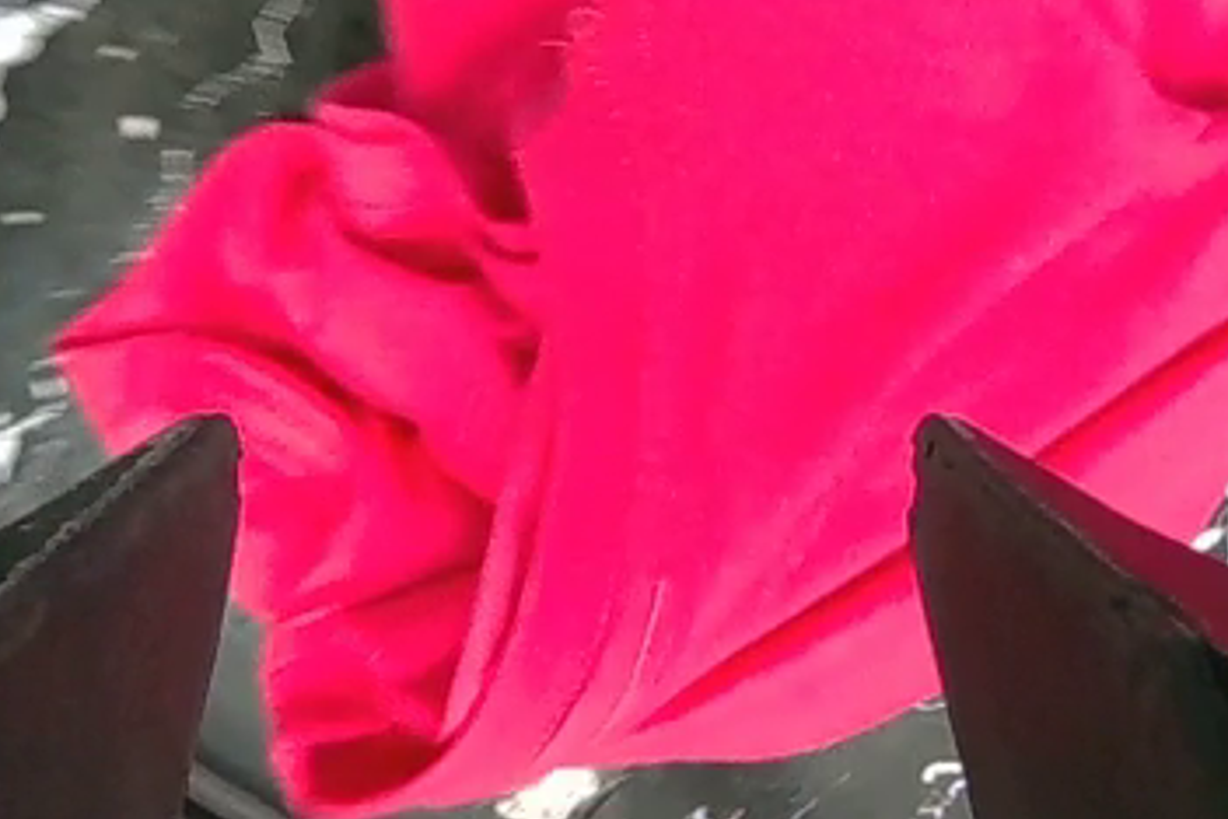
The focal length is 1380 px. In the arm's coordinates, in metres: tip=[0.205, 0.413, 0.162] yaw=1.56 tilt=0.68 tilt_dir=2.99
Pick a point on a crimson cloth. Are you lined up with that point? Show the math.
Crimson cloth: pixel (953, 68)
Spot straight below the gripper: (512, 290)
Gap right in the picture ≈ 0.080 m
Gap up in the picture ≈ 0.036 m
Picture right, in the arm's axes = (cos(yaw), sin(yaw)) = (cos(1.56), sin(1.56)) = (0.011, 1.000)
Picture up, in the arm's axes = (-sin(yaw), cos(yaw)) = (-1.000, 0.011)
Move = gap right · picture right + gap up · picture up = 0.080 · (0.011, 1.000) + 0.036 · (-1.000, 0.011) = (-0.035, 0.080) m
New position = tip + move = (0.205, 0.413) + (-0.035, 0.080) = (0.170, 0.493) m
Distance to move = √((-0.035)² + 0.080²) = 0.087 m
Lined up (within 0.02 m)? 0.087 ≥ 0.02, so no
